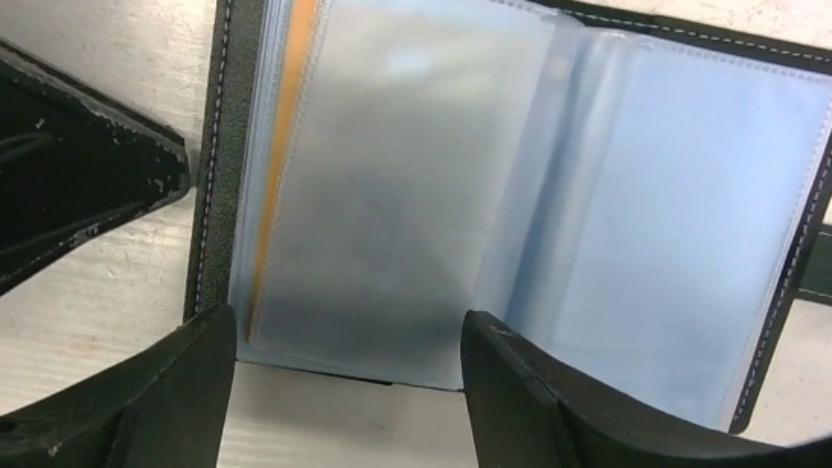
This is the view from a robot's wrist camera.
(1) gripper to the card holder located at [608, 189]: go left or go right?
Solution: That's right.
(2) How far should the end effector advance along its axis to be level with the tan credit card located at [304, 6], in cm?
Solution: Approx. 4.6 centimetres.
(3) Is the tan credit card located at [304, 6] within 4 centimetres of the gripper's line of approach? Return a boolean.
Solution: false
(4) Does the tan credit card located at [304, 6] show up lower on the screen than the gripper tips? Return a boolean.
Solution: False.
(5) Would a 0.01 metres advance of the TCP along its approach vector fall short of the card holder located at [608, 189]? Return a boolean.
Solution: true
